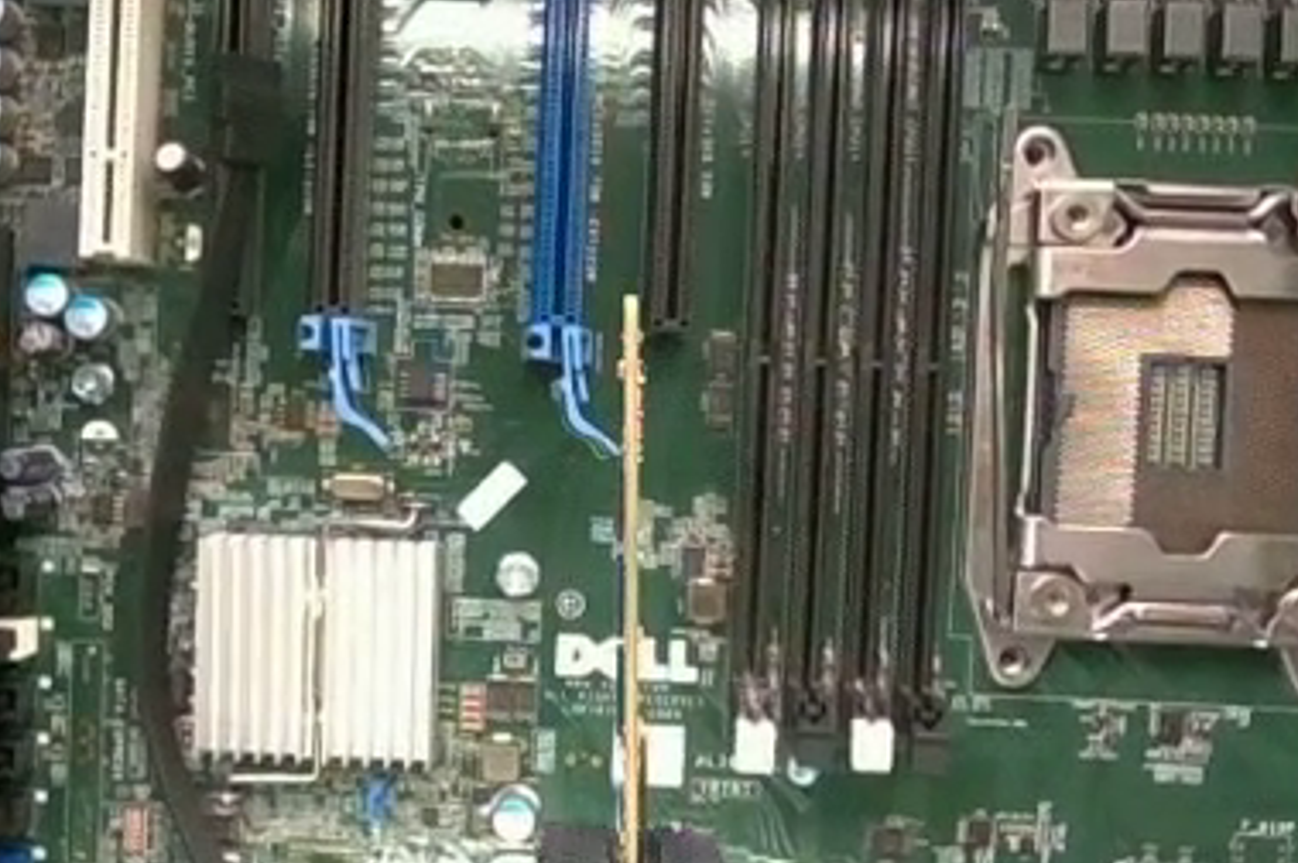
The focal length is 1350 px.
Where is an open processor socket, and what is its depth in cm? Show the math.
Position in the image: (1186, 422)
Opposite edges: (1176, 646), (1196, 188)
Size in pixels = √((1196 − 1176)² + (646 − 188)²) = 458 px
Actual size ≈ 8.4 cm
Distance from the camera = focal length × actual size ÷ size in pixels = 1350 × 8.4 ÷ 458 = 24.8 cm
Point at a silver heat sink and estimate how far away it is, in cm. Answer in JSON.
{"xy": [320, 642], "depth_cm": 24.9}
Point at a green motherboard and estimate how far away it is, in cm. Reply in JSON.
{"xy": [467, 234], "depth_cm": 25.4}
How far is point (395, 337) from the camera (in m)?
0.255
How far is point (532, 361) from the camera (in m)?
0.249
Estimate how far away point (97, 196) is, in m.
0.242
